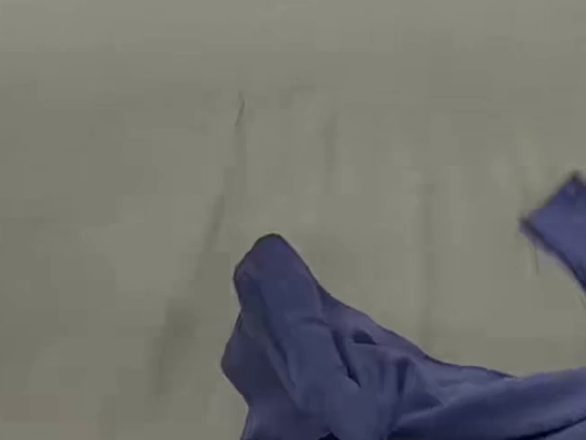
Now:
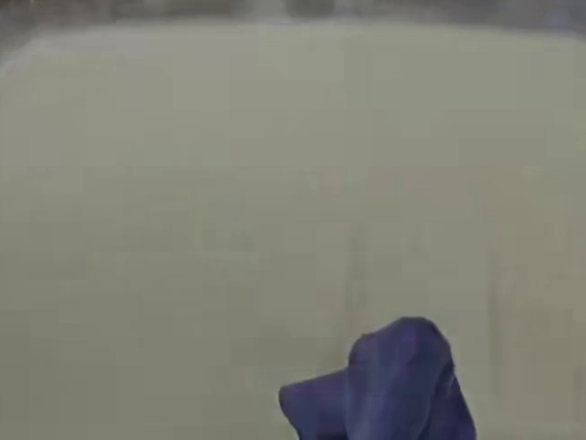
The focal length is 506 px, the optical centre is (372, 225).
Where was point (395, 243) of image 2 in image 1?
[296, 129]
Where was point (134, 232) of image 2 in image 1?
out of view
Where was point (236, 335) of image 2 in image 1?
[54, 262]
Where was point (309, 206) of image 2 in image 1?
[186, 82]
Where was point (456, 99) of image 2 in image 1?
out of view
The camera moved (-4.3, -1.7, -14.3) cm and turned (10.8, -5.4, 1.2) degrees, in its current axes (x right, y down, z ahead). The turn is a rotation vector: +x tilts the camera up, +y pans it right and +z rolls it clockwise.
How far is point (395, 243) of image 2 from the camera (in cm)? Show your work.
In image 1: (296, 129)
Lens distortion: small
Corrected for the turn = (296, 129) rotated by (-10.8, 5.4, -1.2) degrees = (344, 227)
Parallax in x = 344 − 395 = -51 px
Pixels from centre = 344 − 372 = -28 px
Depth = (focal length × move right − pixels from centre × move ahead) ÷ parallax = (506 × (-4.3) − (-28) × (-14.3)) ÷ (-51) = (-2175.8 − 400.4) ÷ (-51) = -2576.2 ÷ (-51) = 50.5 cm
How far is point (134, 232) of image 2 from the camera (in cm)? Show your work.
In image 1: out of view, so can't triangulate
Depth by eye ≈ 49.5 cm
